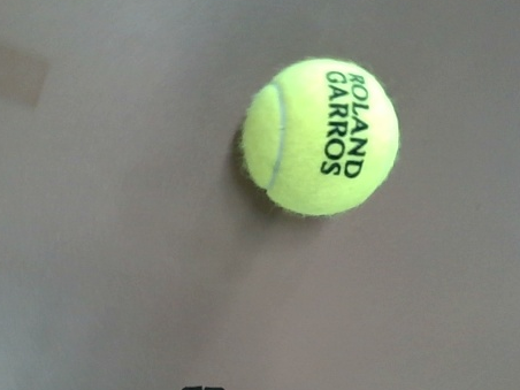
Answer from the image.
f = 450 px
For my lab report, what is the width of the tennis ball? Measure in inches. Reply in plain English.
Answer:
Around 2.5 inches across.
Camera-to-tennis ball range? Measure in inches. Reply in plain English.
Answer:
6.8 inches from the camera.
